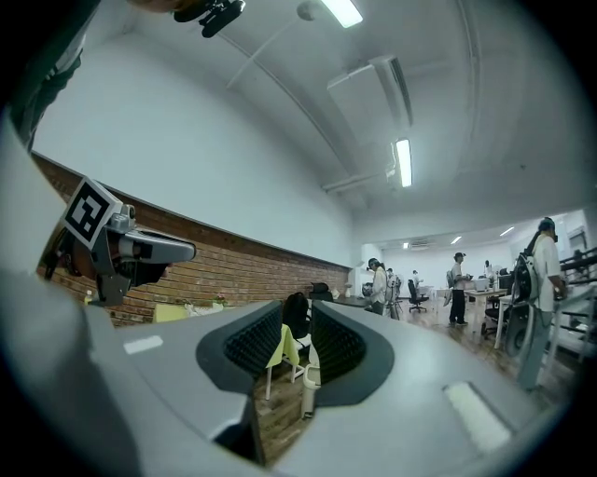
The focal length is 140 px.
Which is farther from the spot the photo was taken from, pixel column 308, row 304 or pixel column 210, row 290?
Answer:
Pixel column 308, row 304.
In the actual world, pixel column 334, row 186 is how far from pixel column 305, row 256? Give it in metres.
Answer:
1.41 m.
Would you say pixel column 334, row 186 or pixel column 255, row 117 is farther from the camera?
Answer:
Pixel column 334, row 186.
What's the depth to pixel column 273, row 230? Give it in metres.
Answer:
1.54 m.
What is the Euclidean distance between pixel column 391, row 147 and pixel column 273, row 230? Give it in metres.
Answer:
1.86 m.
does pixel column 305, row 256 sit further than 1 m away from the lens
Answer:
Yes.
